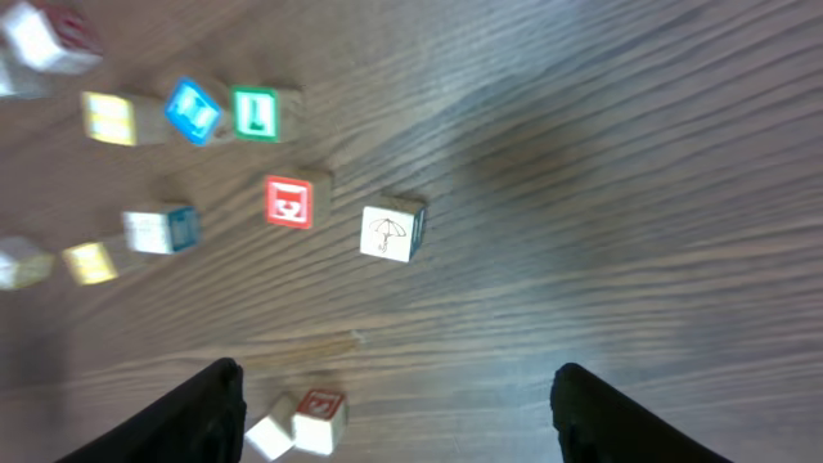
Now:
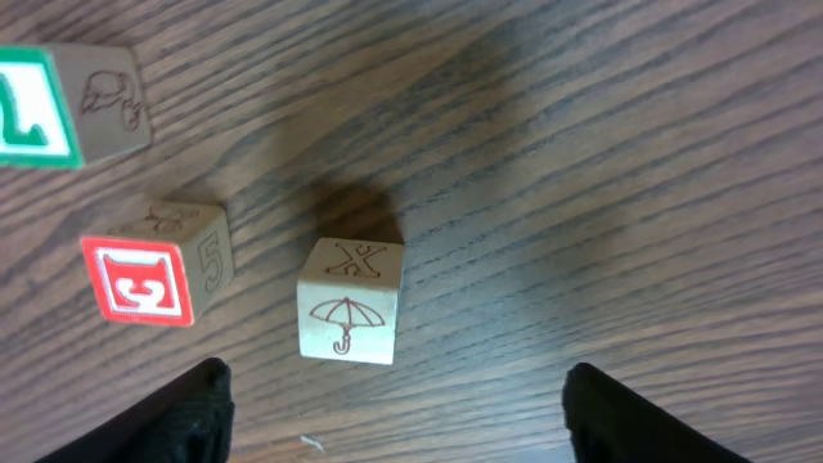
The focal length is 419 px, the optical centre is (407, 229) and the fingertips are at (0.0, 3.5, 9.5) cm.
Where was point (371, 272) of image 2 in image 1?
[403, 209]
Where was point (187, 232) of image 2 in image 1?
[314, 180]
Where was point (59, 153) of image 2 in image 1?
[270, 135]
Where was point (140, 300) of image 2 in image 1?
[286, 212]
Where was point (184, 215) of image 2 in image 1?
[312, 174]
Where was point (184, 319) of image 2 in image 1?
[305, 224]
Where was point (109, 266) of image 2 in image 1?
[276, 192]
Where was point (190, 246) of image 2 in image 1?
[315, 186]
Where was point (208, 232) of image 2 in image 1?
[323, 183]
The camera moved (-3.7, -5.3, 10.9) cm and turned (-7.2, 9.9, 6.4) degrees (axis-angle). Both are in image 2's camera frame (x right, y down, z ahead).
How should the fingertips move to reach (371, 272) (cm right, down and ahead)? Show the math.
Match in image 1: (403, 209)
Lens distortion: small
Corrected for the turn = (403, 209) rotated by (7.2, -9.9, -6.4) degrees = (324, 160)
Disparity in y = 160 - 272 = -112 px
Pixels from centre = 160 - 229 = -69 px
Depth = (focal length × move down - pixels from centre × move ahead) / disparity = (419 × (-5.3) - (-69) × 10.9) / (-112) = (-2220.7 - (-752.1)) / (-112) = -1468.6 / (-112) = 13.1 cm
Right of the camera = (x - centre x) × depth / focal length = (371 - 407) × 13.1 / 419 = -1.1 cm
Down from the camera = (y - centre y) × depth / focal length = (272 - 229) × 13.1 / 419 = 1.3 cm
From the fingertips = (right, down, depth) - fingertips = (-1.1, 1.3, 13.1) - (0.0, 3.5, 9.5) = (-1.1, -2.2, 3.6) cm
Would closing now pinch that exact spot? no
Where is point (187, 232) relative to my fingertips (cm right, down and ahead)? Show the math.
Match in image 1: (314, 180)
Lens distortion: small
Corrected for the turn = (314, 180) rotated by (7.2, -9.9, -6.4) degrees = (223, 137)
Disparity in y = 137 - 232 = -95 px
Pixels from centre = 137 - 229 = -92 px
Depth = (focal length × move down - pixels from centre × move ahead) / disparity = (419 × (-5.3) - (-92) × 10.9) / (-95) = (-2220.7 - (-1002.8)) / (-95) = -1217.9 / (-95) = 12.8 cm
Right of the camera = (x - centre x) × depth / focal length = (187 - 407) × 12.8 / 419 = -6.7 cm
Down from the camera = (y - centre y) × depth / focal length = (232 - 229) × 12.8 / 419 = 0.1 cm
From the fingertips = (right, down, depth) - fingertips = (-6.7, 0.1, 12.8) - (0.0, 3.5, 9.5) = (-6.7, -3.4, 3.3) cm
Would closing now pinch that exact spot? no
